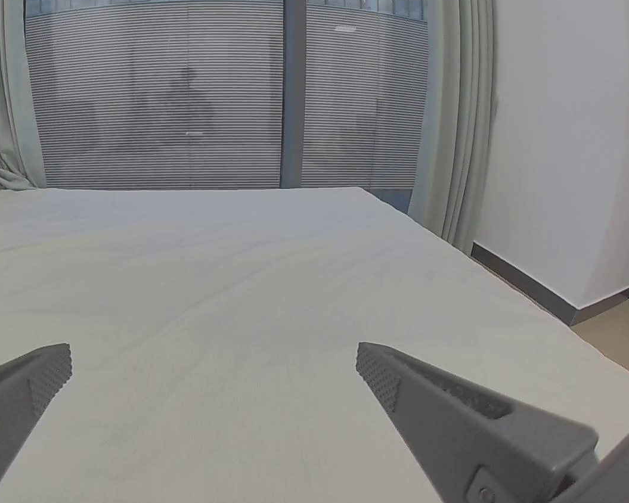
Estimate depth: the spot at (198, 40). No need to be exact.
1190 mm
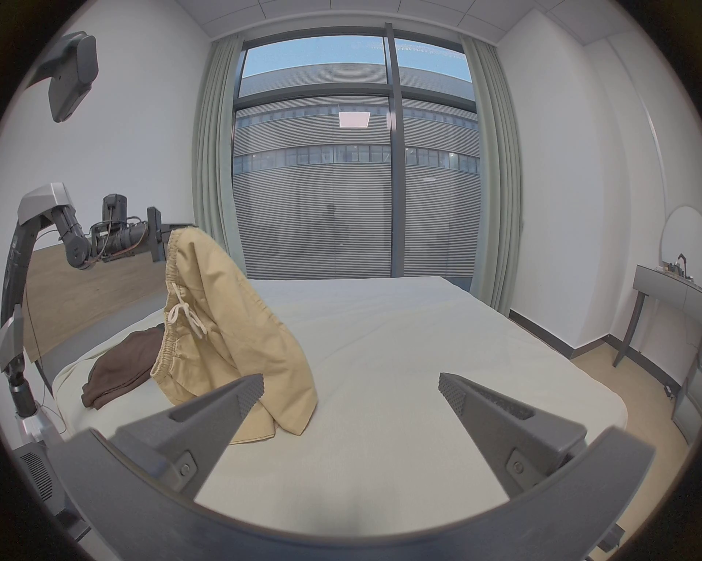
Estimate depth: the spot at (441, 277). No need to be exact.
1417 mm
